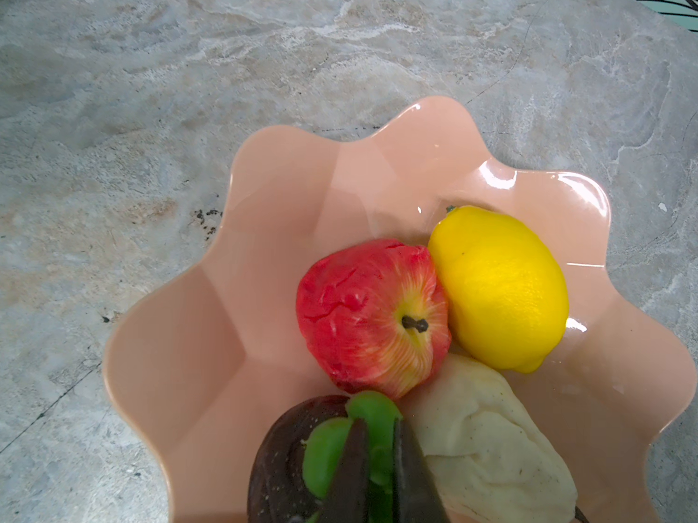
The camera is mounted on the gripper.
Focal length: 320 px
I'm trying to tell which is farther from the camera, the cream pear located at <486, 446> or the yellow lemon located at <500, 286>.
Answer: The yellow lemon
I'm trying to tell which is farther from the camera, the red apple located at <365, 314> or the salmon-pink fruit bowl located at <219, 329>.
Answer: The salmon-pink fruit bowl
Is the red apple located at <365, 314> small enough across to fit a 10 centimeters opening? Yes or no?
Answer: Yes
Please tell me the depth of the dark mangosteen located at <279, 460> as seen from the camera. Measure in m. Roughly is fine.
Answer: 0.10 meters
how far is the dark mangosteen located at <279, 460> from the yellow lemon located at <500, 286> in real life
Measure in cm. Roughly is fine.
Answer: 11 centimeters
